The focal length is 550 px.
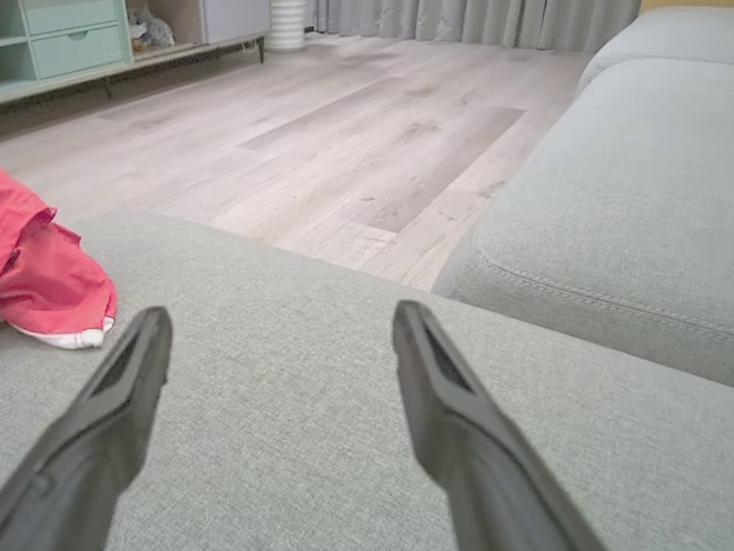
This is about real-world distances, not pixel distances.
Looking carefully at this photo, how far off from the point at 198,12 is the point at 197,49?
0.545ft

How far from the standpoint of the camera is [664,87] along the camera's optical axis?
1.081m

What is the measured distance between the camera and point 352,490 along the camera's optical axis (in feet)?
0.857

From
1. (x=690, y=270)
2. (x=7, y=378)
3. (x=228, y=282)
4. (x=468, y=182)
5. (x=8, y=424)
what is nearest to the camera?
(x=8, y=424)

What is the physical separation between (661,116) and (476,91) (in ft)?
5.768

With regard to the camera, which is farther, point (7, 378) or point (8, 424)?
point (7, 378)

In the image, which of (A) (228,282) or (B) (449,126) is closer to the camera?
(A) (228,282)

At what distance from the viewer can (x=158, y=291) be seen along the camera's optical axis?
40.8 cm

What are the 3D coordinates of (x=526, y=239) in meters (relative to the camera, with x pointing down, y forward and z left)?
(-0.036, 0.585, -0.157)

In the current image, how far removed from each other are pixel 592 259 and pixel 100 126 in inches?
79.18

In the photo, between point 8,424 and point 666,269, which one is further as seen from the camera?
point 666,269

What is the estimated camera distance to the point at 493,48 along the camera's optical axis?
3.502m

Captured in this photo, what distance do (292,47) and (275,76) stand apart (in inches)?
26.90

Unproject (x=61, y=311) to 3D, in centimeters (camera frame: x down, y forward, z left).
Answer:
(2.6, 35.7, 21.4)

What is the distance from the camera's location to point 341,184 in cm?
158.6

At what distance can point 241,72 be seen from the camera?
9.383 feet

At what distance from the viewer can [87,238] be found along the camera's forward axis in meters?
0.492

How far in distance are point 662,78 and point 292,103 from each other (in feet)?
4.957

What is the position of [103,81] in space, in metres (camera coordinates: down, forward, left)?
(-0.941, 2.482, 1.264)

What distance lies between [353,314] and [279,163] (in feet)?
4.574

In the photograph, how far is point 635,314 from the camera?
514 millimetres

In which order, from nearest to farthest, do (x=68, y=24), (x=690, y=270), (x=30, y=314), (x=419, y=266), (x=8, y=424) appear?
(x=8, y=424)
(x=30, y=314)
(x=690, y=270)
(x=419, y=266)
(x=68, y=24)

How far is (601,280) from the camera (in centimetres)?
53.3
